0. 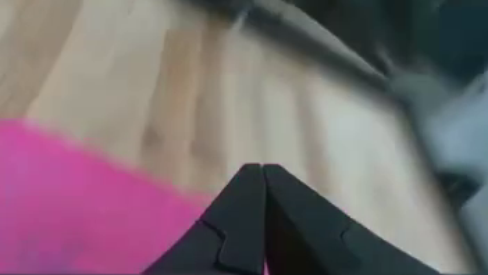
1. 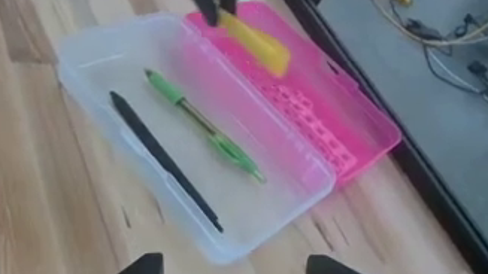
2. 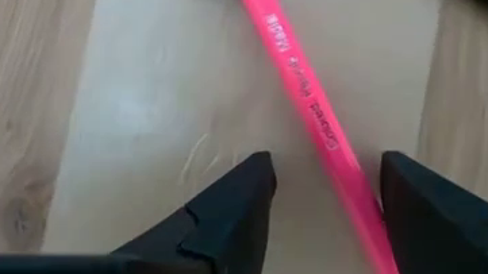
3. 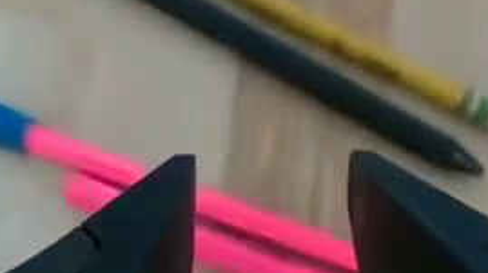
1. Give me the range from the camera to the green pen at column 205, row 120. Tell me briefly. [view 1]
Approximately 41 cm.
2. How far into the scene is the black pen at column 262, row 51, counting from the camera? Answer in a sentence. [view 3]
I'd say 17 cm.
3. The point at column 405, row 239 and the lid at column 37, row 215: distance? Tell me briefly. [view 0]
roughly 40 cm
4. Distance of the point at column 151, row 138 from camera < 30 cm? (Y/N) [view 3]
Y
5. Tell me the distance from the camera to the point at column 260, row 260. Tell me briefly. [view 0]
Maybe 6 cm.
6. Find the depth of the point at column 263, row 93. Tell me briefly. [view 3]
18 cm from the camera.
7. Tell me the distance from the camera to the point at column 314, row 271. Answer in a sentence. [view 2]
It's about 10 cm away.
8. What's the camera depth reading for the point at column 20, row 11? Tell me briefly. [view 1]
Looks like 42 cm.
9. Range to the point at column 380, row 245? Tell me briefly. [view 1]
Maybe 42 cm.
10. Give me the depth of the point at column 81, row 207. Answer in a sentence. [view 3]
That's 16 cm.
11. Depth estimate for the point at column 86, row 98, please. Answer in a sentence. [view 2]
It's roughly 10 cm from the lens.
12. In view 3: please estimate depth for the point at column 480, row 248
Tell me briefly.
Estimated at 7 cm.
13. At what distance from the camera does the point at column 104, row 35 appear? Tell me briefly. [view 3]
Roughly 18 cm.
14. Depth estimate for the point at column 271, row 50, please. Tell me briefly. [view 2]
Estimated at 9 cm.
